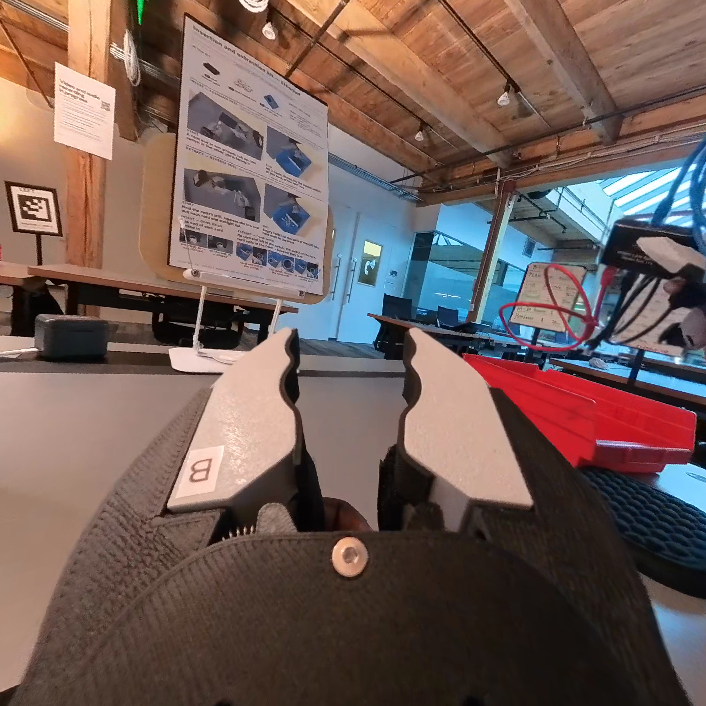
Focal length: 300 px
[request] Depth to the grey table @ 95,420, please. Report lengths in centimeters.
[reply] Maybe 30.1cm.
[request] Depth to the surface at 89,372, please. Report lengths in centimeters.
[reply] Maybe 41.3cm.
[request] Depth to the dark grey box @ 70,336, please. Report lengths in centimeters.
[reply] Maybe 43.6cm.
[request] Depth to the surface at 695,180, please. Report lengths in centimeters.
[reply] Maybe 27.4cm.
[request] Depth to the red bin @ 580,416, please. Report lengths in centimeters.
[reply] Maybe 39.3cm.
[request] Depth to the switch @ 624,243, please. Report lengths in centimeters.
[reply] Maybe 35.0cm.
